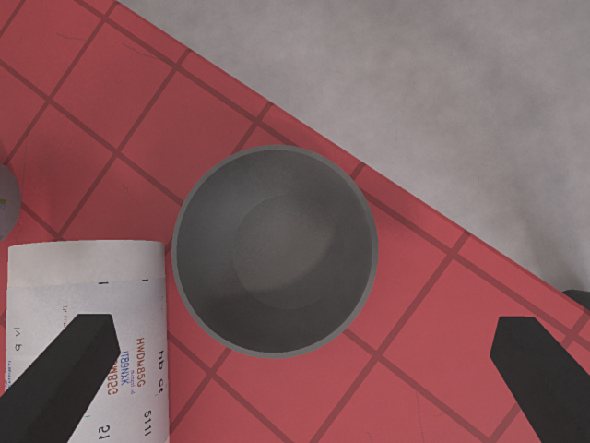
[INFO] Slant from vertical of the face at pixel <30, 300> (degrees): 87°
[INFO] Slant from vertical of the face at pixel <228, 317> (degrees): 20°
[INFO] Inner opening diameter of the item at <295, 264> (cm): 7.6 centimeters
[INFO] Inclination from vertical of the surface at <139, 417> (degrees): 19°
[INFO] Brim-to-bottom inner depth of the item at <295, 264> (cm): 3.0 centimeters
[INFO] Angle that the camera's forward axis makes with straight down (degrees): 13°
